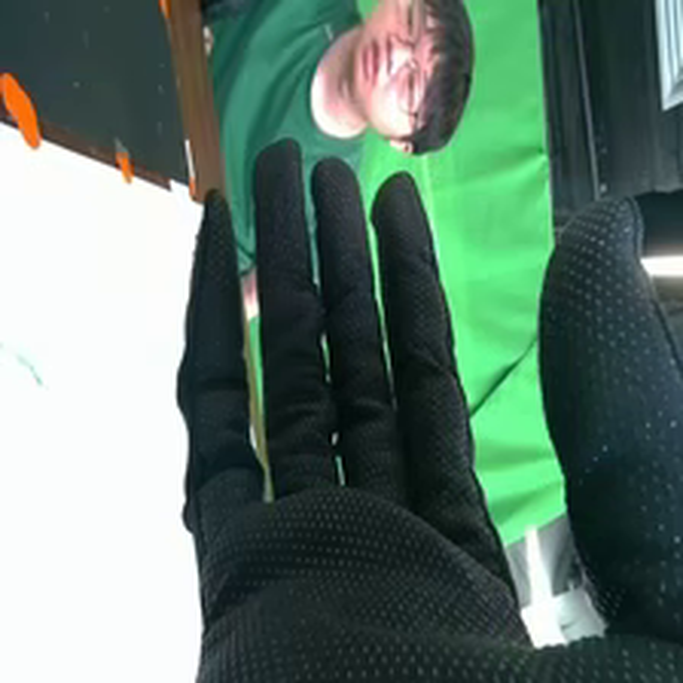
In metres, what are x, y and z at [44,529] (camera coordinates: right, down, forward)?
(-0.151, 0.054, 0.171)

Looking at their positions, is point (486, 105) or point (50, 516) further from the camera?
point (486, 105)

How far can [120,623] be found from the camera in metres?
0.204

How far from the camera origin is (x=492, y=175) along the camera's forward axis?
57.68 inches

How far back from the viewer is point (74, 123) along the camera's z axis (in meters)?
0.223

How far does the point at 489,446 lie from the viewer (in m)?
1.484

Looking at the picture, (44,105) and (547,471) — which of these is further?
(547,471)

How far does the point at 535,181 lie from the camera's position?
1.468m

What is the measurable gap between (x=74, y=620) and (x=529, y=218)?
64.54 inches

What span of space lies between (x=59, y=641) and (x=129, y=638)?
4.3 centimetres

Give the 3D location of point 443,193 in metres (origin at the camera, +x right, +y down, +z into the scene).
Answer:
(0.423, -0.351, 1.474)

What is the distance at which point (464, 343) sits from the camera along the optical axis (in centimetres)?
148.7

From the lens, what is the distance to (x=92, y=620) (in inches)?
7.42

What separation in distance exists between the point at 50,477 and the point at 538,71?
173.2 centimetres

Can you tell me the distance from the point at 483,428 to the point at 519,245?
18.51 inches

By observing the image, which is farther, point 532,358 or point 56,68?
point 532,358

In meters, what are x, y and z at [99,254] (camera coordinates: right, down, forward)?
(-0.166, -0.032, 0.230)

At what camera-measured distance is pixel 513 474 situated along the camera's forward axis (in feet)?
4.903

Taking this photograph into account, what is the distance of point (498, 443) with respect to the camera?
1.487m

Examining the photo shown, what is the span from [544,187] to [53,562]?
169.9 centimetres

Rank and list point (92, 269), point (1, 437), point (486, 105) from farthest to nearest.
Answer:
point (486, 105), point (92, 269), point (1, 437)

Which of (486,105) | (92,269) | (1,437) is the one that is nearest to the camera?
(1,437)

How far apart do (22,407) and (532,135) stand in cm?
168.5
